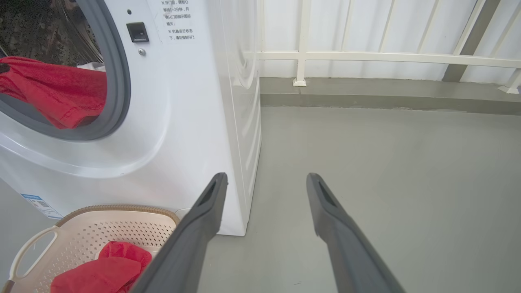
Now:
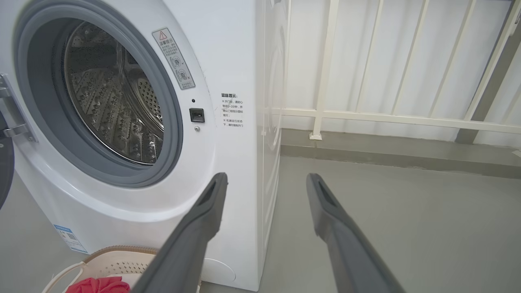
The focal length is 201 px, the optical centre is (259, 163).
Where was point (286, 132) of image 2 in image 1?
[267, 81]
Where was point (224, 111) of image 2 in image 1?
[167, 17]
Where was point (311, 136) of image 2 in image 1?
[294, 83]
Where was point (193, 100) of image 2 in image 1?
[128, 11]
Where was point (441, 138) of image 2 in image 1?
[428, 78]
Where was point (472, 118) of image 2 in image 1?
[461, 52]
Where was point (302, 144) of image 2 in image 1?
[285, 92]
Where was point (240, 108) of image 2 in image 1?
[186, 11]
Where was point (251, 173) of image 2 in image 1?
[215, 105]
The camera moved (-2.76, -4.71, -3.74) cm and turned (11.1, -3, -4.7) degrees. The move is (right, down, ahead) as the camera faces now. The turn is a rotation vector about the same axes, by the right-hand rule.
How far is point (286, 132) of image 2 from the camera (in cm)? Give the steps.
Match in image 1: (267, 81)
Lens distortion: small
With the camera's turn undone = (267, 81) rotated by (-11.1, 3, 4.7) degrees = (282, 125)
Parallax in y = 125 - 132 = -7 px, too small to triangulate
Estimated depth: about 133.5 cm
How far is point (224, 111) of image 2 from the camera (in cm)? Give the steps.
Match in image 1: (167, 17)
Lens distortion: small
With the camera's turn undone = (167, 17) rotated by (-11.1, 3, 4.7) degrees = (198, 66)
Parallax in y = 66 - 111 = -45 px
Pixels from centre = 66 - 163 = -97 px
Depth = (focal length * move down - pixels from centre * move ahead) / parallax = (201 * (-4.71) - (-97) * (-3.74)) / (-45) = (-946.71 - 362.78) / (-45) = -1309.49 / (-45) = 29.1 cm
